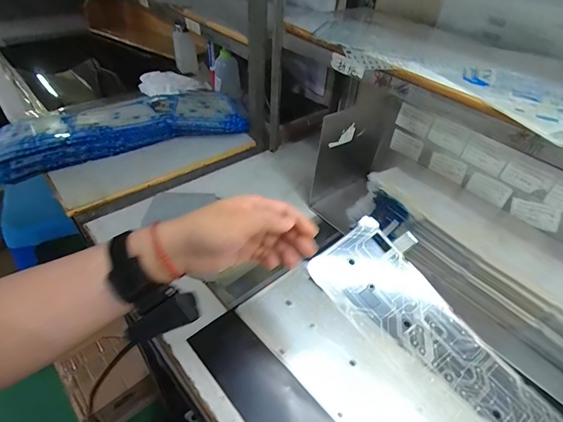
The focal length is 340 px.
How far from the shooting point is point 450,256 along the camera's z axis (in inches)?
18.93

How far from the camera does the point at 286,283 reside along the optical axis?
474mm

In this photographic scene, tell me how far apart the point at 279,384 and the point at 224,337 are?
8.5cm

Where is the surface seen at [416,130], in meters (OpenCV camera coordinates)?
(0.231, -0.139, 0.587)

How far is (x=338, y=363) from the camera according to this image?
39.8 cm

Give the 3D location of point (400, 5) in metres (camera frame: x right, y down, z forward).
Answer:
(0.236, -0.408, 0.678)

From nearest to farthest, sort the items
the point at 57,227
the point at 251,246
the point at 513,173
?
the point at 251,246 < the point at 513,173 < the point at 57,227

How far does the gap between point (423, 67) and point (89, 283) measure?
0.471m

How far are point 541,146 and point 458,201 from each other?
20.9cm

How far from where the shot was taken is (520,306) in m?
0.421

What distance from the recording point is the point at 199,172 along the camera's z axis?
66.2 centimetres

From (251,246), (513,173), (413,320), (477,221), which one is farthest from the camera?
(477,221)

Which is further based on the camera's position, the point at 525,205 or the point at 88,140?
the point at 88,140

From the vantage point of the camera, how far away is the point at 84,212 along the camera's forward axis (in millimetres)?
558

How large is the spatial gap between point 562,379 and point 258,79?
2.205ft

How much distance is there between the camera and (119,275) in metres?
0.319

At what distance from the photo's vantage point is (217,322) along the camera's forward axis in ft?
1.392

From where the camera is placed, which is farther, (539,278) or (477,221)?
(477,221)

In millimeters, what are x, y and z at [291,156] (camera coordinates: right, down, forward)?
(21, -117, 731)

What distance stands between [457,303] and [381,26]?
1.861 ft

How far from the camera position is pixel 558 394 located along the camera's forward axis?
0.415m

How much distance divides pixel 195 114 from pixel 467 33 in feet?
1.787

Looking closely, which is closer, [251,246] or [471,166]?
[251,246]
